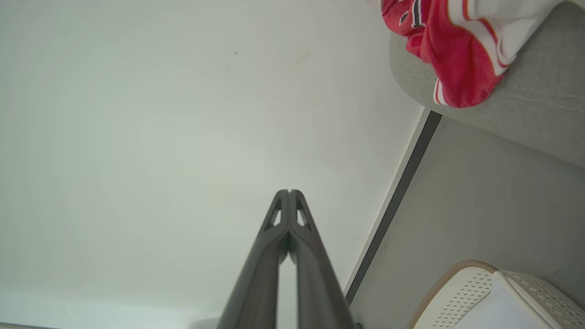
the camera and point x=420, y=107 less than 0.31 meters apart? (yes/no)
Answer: No
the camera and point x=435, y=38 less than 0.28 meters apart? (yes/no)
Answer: Yes
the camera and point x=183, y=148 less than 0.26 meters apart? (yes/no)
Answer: No
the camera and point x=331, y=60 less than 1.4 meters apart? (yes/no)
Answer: Yes
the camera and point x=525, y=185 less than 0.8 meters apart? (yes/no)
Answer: Yes
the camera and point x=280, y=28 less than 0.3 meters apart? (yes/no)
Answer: No
